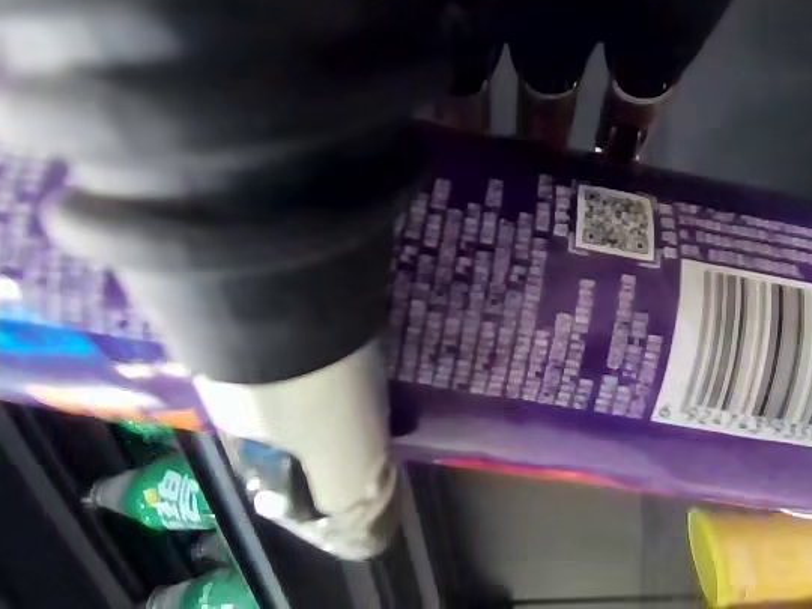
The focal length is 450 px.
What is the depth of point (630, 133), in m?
0.114
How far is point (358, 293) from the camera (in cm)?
6.1
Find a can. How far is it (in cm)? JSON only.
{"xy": [624, 327], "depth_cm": 8.5}
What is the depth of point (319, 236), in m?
0.051
